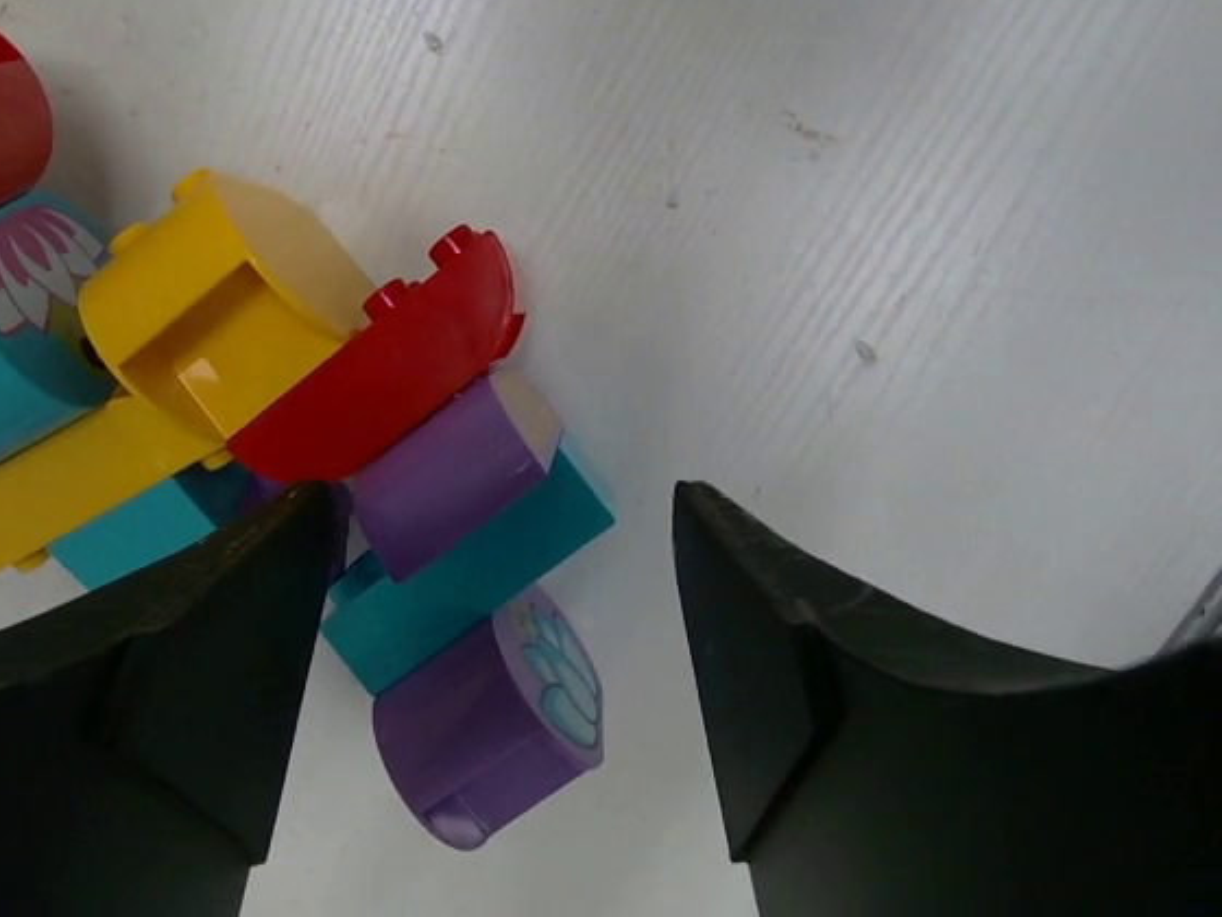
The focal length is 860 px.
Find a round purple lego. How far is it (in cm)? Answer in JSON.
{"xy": [494, 710], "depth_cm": 16.0}
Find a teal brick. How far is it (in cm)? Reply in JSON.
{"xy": [481, 579], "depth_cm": 16.9}
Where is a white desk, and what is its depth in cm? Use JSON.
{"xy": [873, 134], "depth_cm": 19.4}
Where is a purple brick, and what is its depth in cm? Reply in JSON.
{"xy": [448, 470], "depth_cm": 14.5}
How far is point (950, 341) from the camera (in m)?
0.21
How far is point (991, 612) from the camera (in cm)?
22.4
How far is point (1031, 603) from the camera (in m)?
0.22
